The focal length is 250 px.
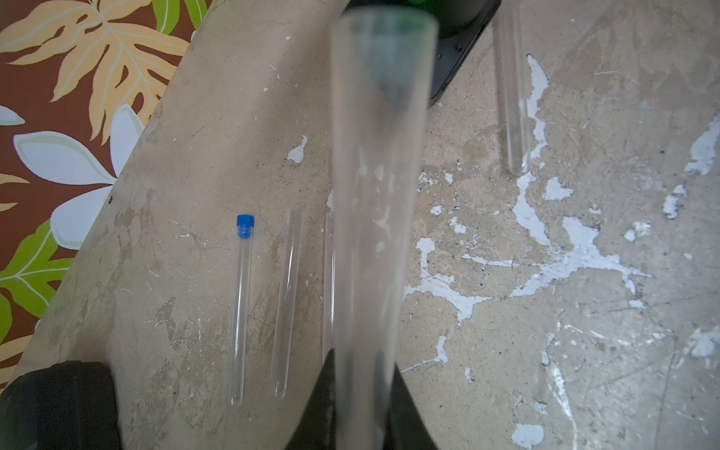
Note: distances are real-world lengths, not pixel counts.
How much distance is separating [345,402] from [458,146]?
18.8cm

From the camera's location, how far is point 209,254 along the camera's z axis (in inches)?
10.97

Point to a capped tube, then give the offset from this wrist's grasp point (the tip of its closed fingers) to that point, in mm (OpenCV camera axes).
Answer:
(242, 312), offset (-112, 30, 147)

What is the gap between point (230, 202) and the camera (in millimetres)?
287

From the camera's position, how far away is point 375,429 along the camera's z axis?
0.06m

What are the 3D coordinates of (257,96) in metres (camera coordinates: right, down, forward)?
(-0.127, -0.148, 0.318)

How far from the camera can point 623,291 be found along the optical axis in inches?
5.72

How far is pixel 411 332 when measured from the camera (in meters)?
0.18

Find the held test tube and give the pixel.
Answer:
(374, 195)

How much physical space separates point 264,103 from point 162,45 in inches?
10.51

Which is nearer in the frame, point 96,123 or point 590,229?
point 590,229

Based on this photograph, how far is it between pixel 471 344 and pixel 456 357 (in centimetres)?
1.3

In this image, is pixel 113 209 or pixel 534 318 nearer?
pixel 534 318

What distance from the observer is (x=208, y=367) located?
0.790ft

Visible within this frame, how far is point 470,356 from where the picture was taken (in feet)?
0.54

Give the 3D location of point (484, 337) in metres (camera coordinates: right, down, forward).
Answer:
(0.082, 0.071, 0.165)

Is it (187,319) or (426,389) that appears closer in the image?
(426,389)

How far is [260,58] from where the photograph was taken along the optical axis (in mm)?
336

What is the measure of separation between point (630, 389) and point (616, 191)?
106 mm
